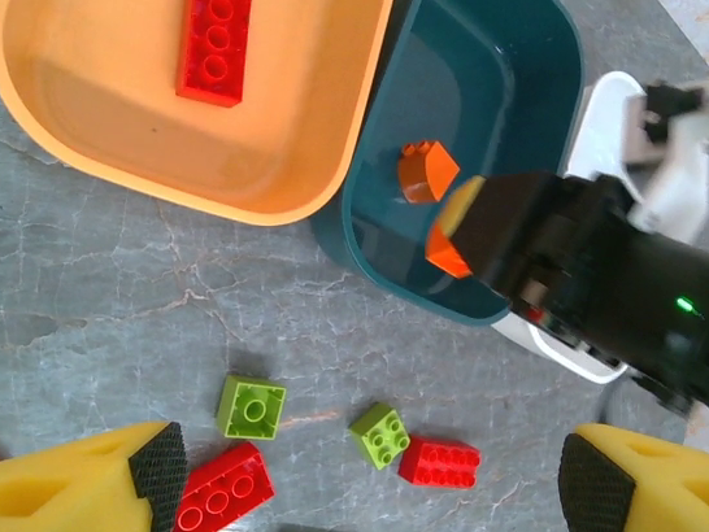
- the red lego @ x=214, y=39 to the orange tub @ x=87, y=140 dist: 85 mm
- the spot at pixel x=609, y=78 to the spot at pixel x=151, y=7 dist: 339 mm
- the spot at pixel x=407, y=126 to the spot at pixel x=381, y=234 dist: 82 mm
- the spot at pixel x=98, y=332 to the spot at pixel x=669, y=116 dist: 297 mm
- viewer distance to the spot at pixel x=407, y=126: 372 mm
- the orange tub @ x=87, y=140 depth estimate: 262 mm
- the red lego @ x=214, y=39 depth from viewpoint: 273 mm
- the spot at pixel x=98, y=332 depth value: 275 mm
